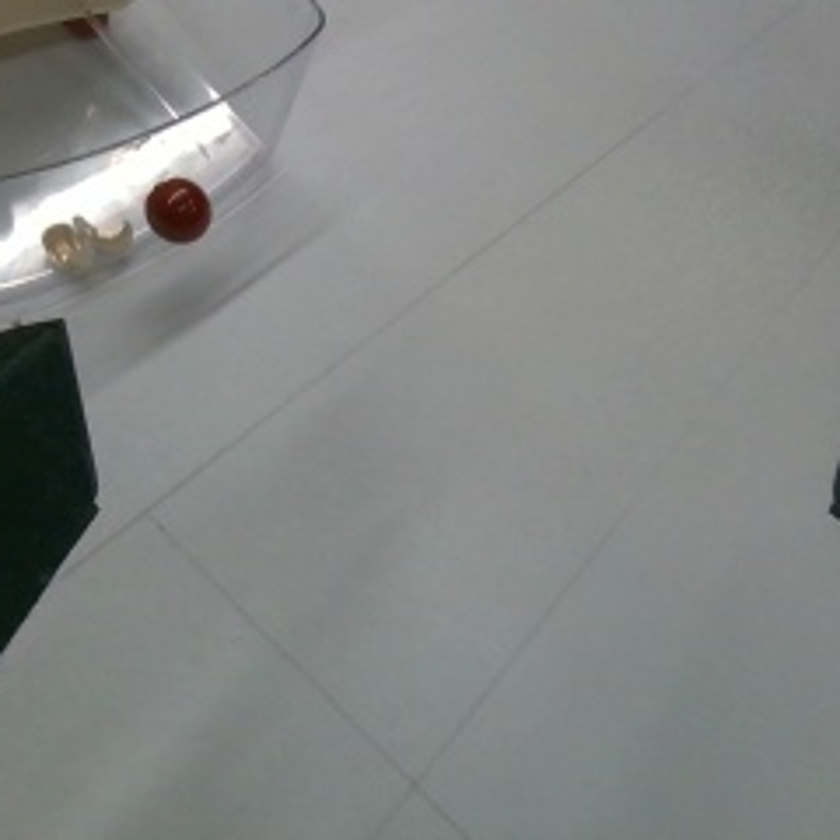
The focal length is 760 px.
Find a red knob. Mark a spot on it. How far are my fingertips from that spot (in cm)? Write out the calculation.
Where the fingertips would meet: pixel (446, 387), depth ≈ 10.8 cm
Red knob: pixel (180, 211), depth ≈ 20.2 cm
Ahead = object depth - fingertip depth = 20.2 - 10.8 = 9.4 cm
Right of the fingertips ≈ -6.7 cm
Down from the fingertips ≈ -5.1 cm
Total distance = sqrt(ahead^2 + right^2 + down^2) = sqrt(9.4^2 + (-6.7)^2 + (-5.1)^2) = 12.6 cm
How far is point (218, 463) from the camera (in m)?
0.202
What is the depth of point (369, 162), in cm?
27.6
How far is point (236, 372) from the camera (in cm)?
21.8
